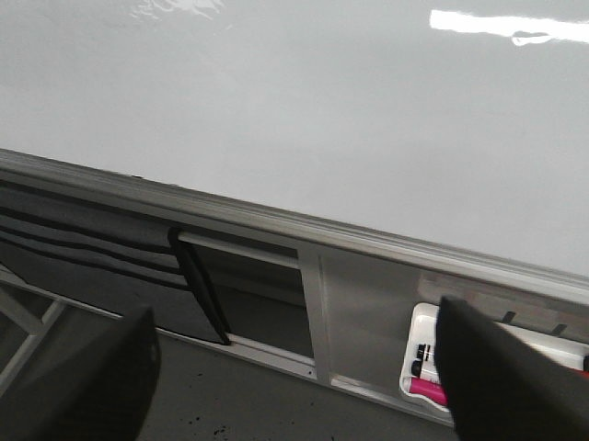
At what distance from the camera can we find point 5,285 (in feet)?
3.255

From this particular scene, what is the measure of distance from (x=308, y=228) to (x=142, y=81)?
0.162m

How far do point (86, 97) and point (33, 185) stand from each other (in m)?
0.130

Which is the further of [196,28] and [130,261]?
[130,261]

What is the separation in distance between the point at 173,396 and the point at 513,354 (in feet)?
3.692

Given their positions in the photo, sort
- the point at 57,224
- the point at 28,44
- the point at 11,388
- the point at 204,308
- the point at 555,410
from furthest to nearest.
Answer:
the point at 11,388
the point at 204,308
the point at 57,224
the point at 28,44
the point at 555,410

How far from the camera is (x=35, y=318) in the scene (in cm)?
111.3

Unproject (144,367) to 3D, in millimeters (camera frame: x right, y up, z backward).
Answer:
(-32, -32, -93)

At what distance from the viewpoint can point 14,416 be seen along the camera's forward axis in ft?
0.220

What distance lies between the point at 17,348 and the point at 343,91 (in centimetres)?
121.1

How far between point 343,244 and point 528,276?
11.8 centimetres

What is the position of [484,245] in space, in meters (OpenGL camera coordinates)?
(0.118, -0.022, -0.288)

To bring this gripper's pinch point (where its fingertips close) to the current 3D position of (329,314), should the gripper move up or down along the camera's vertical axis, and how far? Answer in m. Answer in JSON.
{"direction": "down", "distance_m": 0.081}

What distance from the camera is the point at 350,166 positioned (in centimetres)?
30.0

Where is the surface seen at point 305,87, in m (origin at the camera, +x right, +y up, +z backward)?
(0.004, 0.080, -0.292)

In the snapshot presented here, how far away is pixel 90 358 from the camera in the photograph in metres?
0.085

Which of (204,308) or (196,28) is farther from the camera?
(204,308)

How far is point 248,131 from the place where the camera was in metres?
0.316

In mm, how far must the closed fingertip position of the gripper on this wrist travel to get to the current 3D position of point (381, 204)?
195

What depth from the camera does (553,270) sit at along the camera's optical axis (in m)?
0.281

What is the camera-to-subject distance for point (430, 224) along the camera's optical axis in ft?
0.969

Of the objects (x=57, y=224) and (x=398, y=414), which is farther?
(x=398, y=414)

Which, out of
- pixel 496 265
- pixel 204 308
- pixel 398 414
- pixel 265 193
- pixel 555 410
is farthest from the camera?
pixel 398 414

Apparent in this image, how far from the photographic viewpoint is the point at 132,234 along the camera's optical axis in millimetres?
489

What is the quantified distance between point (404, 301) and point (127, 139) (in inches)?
11.16

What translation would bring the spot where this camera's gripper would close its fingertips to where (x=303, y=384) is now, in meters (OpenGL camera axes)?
(0.011, -0.377, -0.948)

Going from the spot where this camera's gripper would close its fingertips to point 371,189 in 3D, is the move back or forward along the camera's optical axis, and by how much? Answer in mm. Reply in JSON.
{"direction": "forward", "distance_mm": 183}
